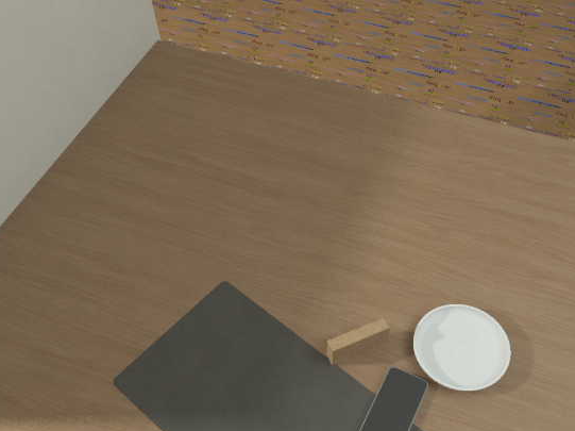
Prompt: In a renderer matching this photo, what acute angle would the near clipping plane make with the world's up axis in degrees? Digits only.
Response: 51

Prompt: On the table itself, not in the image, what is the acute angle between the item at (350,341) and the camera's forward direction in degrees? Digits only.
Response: 70

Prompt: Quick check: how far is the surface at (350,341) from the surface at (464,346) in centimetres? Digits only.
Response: 19.8

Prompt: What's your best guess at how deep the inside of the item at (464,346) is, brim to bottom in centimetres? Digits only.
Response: 1.5

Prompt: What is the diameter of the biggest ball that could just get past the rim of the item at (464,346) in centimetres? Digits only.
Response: 14.8

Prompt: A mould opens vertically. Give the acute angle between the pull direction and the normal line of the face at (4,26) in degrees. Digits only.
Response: 90

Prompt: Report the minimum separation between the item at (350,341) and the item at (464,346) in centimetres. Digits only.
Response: 4.1

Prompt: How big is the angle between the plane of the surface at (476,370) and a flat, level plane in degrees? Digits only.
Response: 0

